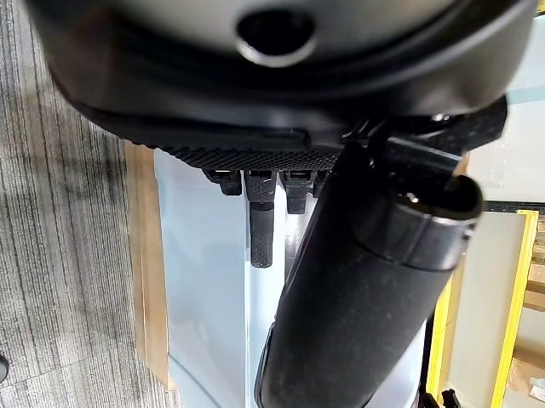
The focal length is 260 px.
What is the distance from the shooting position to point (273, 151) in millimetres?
77

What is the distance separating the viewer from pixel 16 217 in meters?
0.397

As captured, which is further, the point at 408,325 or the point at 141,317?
the point at 141,317

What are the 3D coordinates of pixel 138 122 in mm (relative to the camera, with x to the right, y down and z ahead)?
(-36, -22, 64)

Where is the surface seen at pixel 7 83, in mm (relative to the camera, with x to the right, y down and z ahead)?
(-413, -195, 377)

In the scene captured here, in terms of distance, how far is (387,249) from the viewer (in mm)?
60

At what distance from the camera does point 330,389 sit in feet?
0.260

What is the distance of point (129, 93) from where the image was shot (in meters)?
0.057

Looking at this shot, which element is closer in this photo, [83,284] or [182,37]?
[182,37]

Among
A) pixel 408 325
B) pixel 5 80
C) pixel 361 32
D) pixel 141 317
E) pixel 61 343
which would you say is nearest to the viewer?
pixel 361 32

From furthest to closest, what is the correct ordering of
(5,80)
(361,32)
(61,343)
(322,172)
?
(61,343) > (5,80) > (322,172) > (361,32)

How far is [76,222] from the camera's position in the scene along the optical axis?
0.450m

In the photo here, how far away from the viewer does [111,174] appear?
0.485 metres

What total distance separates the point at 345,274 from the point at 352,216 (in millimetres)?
15

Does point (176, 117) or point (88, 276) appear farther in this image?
point (88, 276)

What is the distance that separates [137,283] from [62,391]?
0.695ft

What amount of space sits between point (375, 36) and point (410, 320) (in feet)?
0.213

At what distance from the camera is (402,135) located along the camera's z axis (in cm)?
6.0

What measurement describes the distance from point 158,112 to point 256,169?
0.130 feet

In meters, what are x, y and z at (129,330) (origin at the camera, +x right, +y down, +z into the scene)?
(-0.313, 0.234, 0.526)

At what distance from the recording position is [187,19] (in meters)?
0.045

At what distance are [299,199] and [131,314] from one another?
20.92 inches

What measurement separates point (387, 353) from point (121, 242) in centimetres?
54.9
